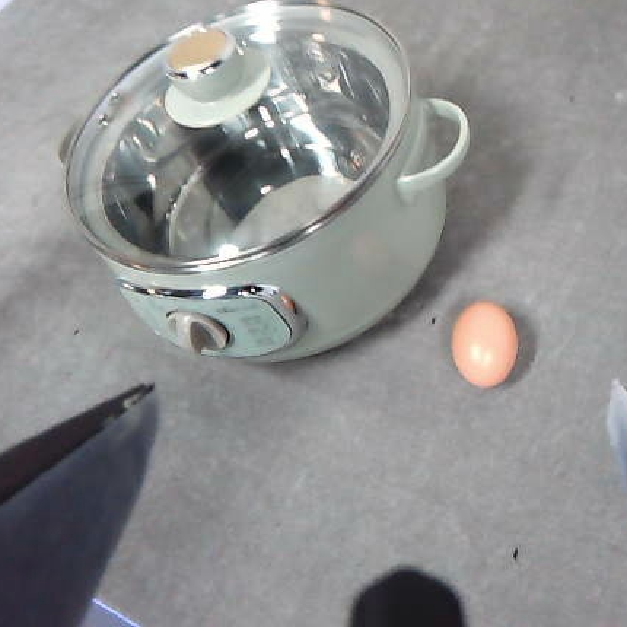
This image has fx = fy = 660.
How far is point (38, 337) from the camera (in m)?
0.548
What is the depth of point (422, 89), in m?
0.608
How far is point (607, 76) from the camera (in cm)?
56.3
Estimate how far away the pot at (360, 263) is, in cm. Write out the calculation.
Actual size ≈ 23.3 cm
Opposite edges: (132, 307), (406, 54)
Size in pixels = √((406 - 132)² + (307 - 54)²) = 373 px
Depth = focal length × actual size / size in pixels = 660 × 23.3 / 373 = 41.2 cm
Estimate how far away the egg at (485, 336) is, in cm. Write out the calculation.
Actual size ≈ 5.5 cm
Opposite edges: (480, 386), (489, 302)
Size in pixels = √((489 - 480)² + (386 - 302)²) = 84 px
Depth = focal length × actual size / size in pixels = 660 × 5.5 / 84 = 43.2 cm
